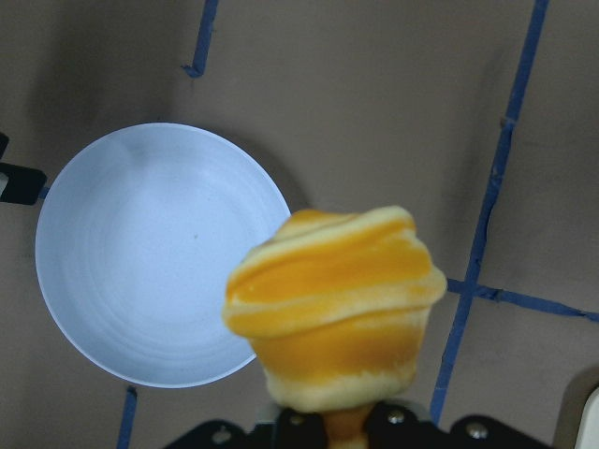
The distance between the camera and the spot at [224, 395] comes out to 14.1 inches.
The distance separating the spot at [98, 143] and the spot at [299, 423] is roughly 10.6 inches.
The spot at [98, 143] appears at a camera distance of 12.2 inches.
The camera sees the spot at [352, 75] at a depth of 12.9 inches.
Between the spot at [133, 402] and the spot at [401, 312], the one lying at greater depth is the spot at [133, 402].
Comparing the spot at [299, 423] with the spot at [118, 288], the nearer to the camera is the spot at [299, 423].
